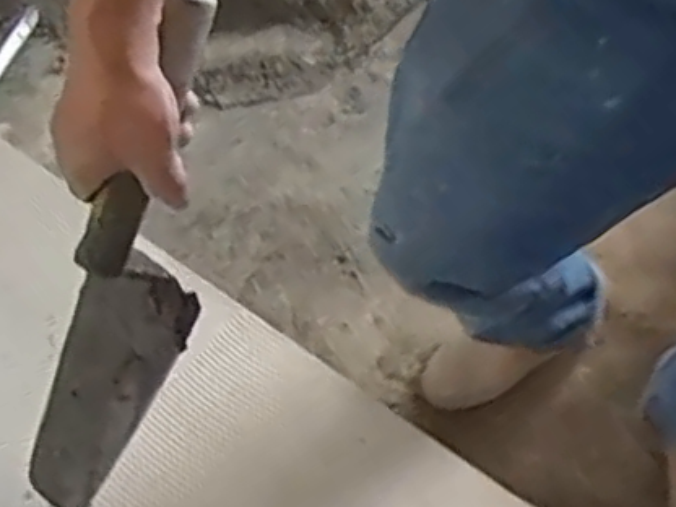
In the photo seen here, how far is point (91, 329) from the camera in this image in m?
0.66

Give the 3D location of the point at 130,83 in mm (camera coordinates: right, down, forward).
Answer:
(-109, -90, 481)

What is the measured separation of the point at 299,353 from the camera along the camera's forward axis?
3.195 feet

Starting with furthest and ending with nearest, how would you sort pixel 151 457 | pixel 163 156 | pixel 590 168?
pixel 151 457 → pixel 590 168 → pixel 163 156

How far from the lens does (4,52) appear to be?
127.0 cm

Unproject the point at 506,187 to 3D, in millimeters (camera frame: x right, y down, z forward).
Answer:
(113, -44, 611)

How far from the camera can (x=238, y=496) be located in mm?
903

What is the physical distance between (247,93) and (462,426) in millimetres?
537

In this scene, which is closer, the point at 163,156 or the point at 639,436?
the point at 163,156

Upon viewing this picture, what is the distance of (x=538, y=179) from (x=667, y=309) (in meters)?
0.63

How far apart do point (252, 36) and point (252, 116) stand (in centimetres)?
11.6

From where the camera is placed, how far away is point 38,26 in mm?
1307

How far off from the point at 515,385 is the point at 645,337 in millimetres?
177

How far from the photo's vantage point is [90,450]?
653mm

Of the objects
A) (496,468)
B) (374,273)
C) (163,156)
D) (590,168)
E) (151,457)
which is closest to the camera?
(163,156)

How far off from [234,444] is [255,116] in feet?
1.64

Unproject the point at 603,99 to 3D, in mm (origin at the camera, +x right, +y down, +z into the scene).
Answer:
(158, -91, 539)

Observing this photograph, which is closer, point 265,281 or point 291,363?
point 291,363

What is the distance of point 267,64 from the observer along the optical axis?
1.27 m

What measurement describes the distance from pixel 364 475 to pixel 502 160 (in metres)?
0.44

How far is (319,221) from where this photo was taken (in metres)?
1.18

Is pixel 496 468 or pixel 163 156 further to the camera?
pixel 496 468

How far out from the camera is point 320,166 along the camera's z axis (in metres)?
1.24
